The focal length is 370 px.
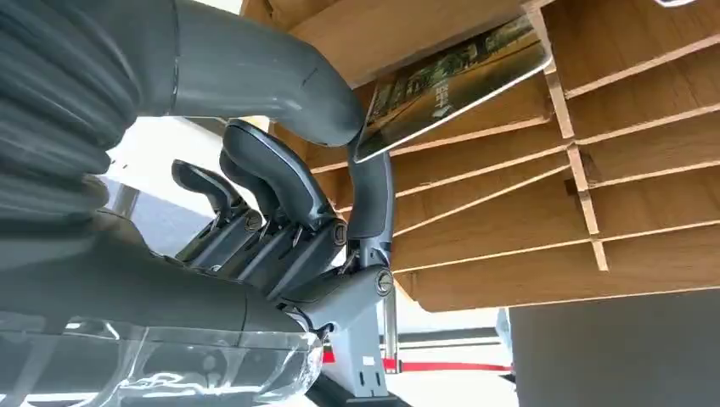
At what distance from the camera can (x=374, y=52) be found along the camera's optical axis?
13.0 centimetres

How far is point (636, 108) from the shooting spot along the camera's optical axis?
12.1 centimetres

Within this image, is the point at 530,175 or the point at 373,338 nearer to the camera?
the point at 530,175

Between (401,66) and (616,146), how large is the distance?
0.087 meters

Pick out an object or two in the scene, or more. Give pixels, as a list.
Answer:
- card (449, 85)

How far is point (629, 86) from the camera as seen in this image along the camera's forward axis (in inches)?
4.88

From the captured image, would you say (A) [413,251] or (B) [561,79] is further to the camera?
(A) [413,251]

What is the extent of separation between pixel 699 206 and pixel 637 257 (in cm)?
3.5

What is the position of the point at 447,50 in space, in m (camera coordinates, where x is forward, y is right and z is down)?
(0.118, 0.028, -0.050)

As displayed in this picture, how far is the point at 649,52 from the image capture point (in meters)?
0.108

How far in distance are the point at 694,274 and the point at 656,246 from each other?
1.6 centimetres

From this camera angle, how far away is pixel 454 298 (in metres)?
0.202

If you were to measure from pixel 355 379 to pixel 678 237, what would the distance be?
124.4cm

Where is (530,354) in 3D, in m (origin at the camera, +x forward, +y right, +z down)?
(0.242, 0.112, 0.098)

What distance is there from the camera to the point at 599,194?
15.8 centimetres

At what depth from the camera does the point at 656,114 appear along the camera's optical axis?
0.386ft

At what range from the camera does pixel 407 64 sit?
126 mm
